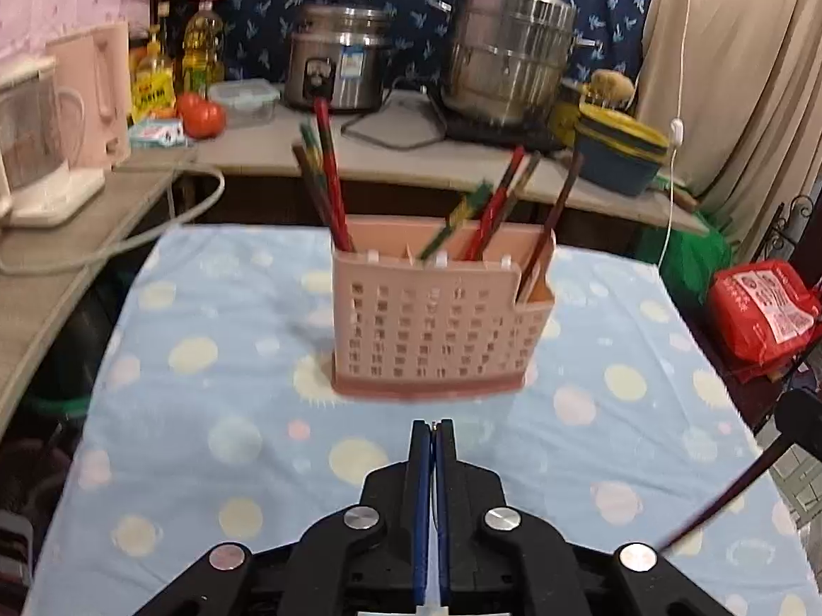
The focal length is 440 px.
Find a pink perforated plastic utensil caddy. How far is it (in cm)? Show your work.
Pixel: (430, 330)
Opposite edges: (334, 308), (551, 308)
Size in the image = 551 − 334 = 217 px
Physical size ≈ 17.6 cm
Distance from the camera = focal length × physical size ÷ size in the image = 440 × 17.6 ÷ 217 = 35.7 cm
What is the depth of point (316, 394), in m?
0.378
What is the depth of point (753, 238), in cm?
114.2
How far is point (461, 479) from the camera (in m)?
0.094
